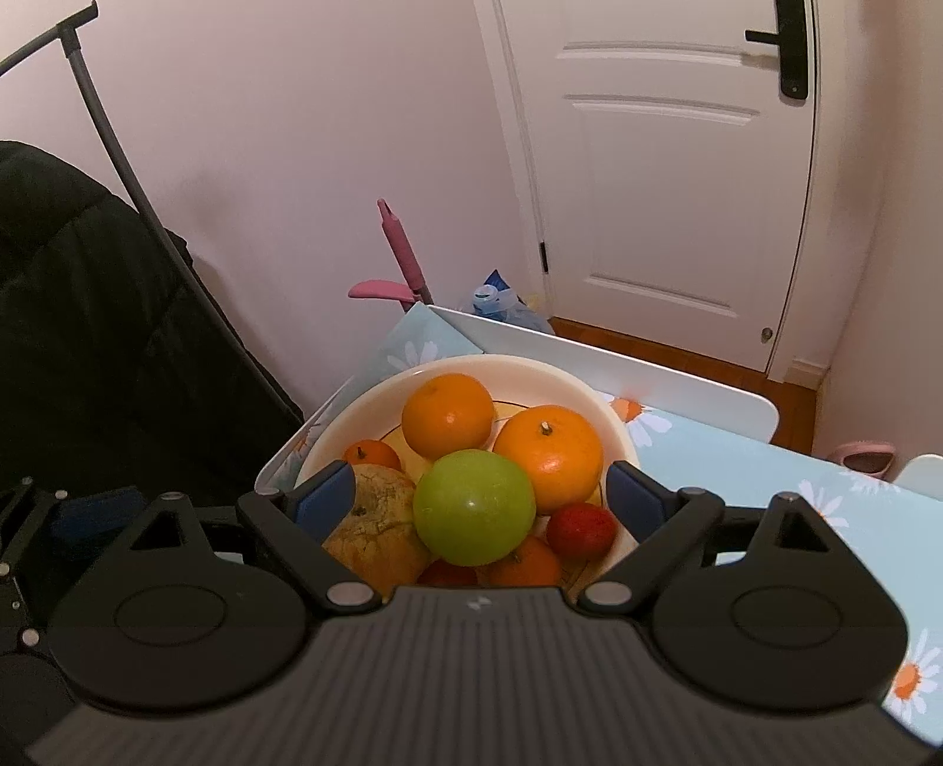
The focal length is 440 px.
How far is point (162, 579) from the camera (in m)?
0.05
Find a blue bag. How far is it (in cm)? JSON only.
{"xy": [501, 300], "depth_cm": 93.1}
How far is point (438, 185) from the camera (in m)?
1.01
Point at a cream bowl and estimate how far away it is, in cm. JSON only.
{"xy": [613, 429], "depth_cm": 24.0}
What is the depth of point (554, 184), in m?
1.19
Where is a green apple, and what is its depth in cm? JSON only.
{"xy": [474, 512], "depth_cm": 17.9}
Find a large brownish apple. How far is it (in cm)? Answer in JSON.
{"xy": [380, 530], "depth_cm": 19.0}
